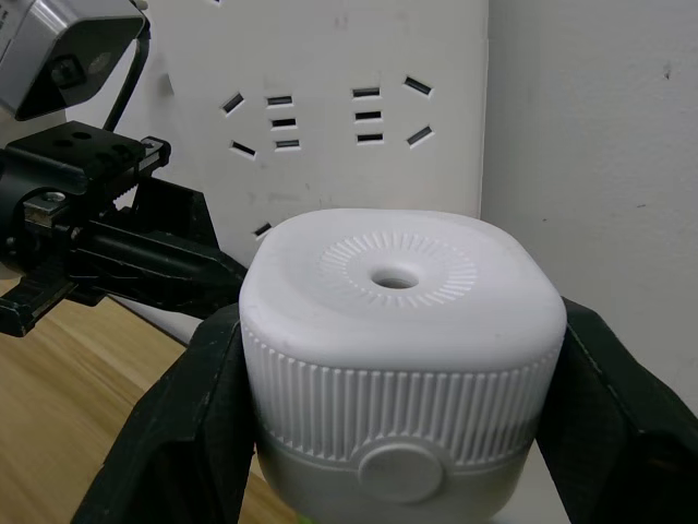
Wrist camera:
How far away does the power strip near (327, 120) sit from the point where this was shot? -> Approx. 10.9 centimeters.
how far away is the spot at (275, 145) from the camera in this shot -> Approx. 11.4 centimeters.
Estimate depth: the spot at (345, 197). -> Approx. 11.9 centimeters.
